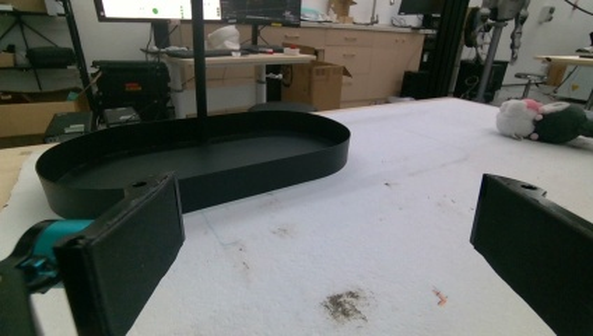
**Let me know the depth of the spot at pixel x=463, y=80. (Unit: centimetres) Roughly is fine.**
Around 349cm.

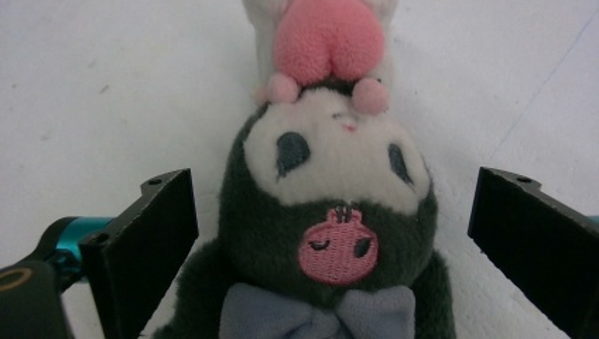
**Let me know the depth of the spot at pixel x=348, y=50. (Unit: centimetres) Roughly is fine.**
Around 8cm.

